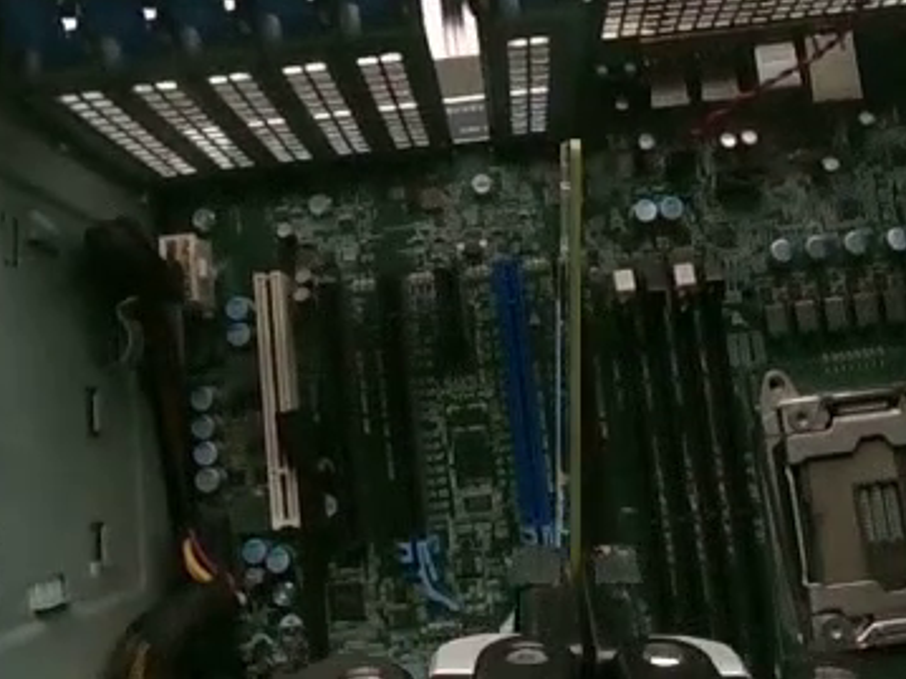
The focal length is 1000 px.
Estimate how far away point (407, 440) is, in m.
0.339
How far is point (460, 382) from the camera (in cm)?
34.6
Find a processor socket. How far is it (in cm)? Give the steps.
Location: (869, 493)
Endpoints: (865, 393), (905, 642)
Size in pixels = √((905 − 865)² + (642 − 393)²) = 252 px
Actual size ≈ 8.2 cm
Distance = focal length × actual size / size in pixels = 1000 × 8.2 / 252 = 32.5 cm
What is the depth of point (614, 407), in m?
0.343
